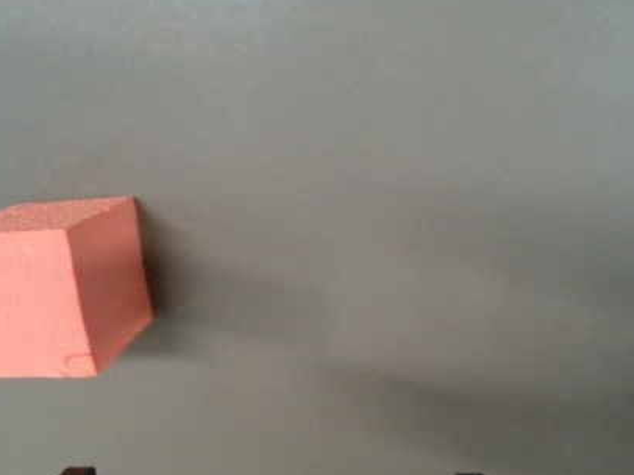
Estimate the distance from the camera to pixel <247, 127>. Tell me briefly.
Approximately 10.5 inches.
Estimate the distance from the camera to pixel <355, 435>. Tell me briefly.
Approximately 11.7 inches.
Estimate the distance from the camera to pixel <331, 86>. Tell me briefly.
Approximately 10.1 inches.
